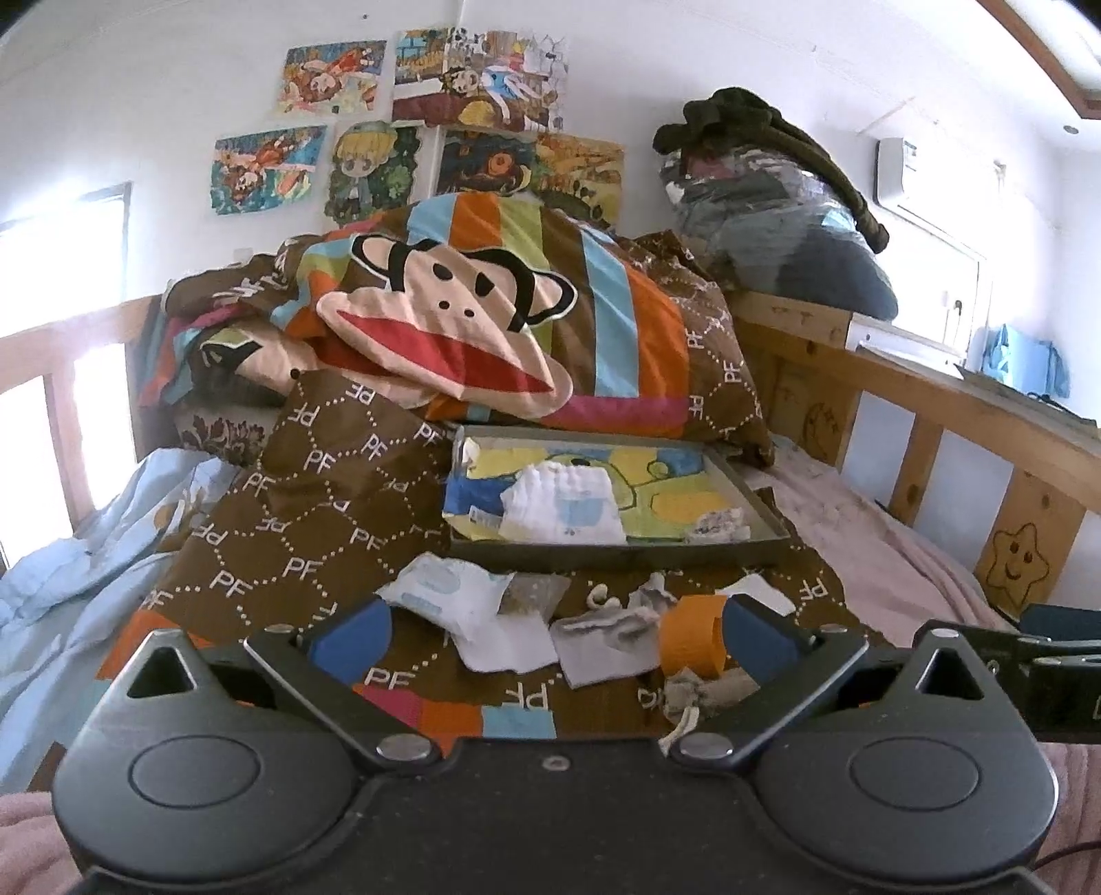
From this photo, how wide is the white cloth near (552,504)?
About 125 mm.

